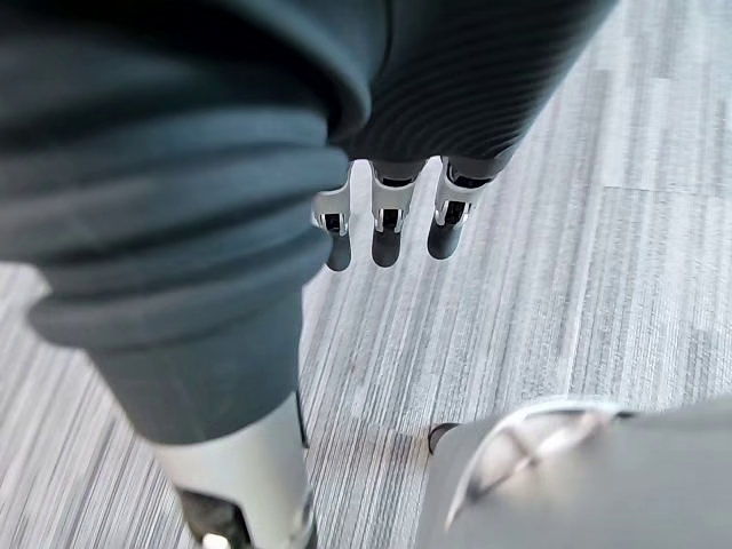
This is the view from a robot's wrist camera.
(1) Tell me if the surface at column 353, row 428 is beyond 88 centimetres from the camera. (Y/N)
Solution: N
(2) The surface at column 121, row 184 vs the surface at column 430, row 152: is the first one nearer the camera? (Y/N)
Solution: Y
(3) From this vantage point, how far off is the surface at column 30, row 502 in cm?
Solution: 73.5 centimetres
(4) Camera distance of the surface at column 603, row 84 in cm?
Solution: 59.8 centimetres
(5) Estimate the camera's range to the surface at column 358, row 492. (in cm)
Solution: 55.3 centimetres
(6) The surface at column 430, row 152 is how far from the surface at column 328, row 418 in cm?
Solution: 56.8 centimetres
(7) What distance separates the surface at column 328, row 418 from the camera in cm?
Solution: 59.6 centimetres
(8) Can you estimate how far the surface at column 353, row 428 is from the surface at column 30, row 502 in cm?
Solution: 75.9 centimetres
